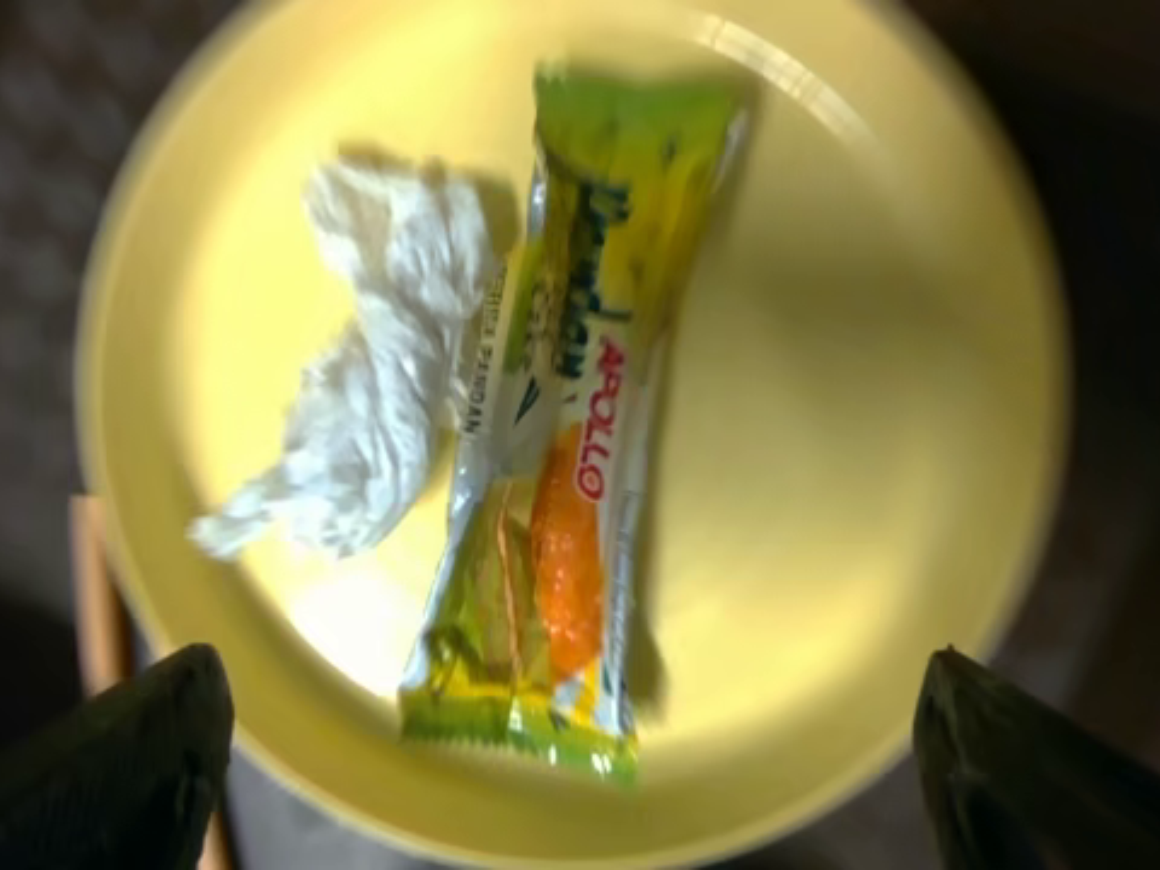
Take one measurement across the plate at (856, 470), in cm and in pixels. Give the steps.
True size: about 18.8 cm
Opposite edges: (83, 432), (1062, 432)
Size in pixels = 1062 - 83 = 979 px
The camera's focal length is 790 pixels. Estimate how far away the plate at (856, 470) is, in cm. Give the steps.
Depth = focal length * true size / size in pixels = 790 * 18.8 / 979 = 15.2 cm
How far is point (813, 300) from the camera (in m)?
0.159
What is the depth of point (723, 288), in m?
0.161
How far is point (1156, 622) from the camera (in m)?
0.162
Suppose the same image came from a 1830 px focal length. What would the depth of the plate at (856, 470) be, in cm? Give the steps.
Depth = focal length * true size / size in pixels = 1830 * 18.8 / 979 = 35.1 cm
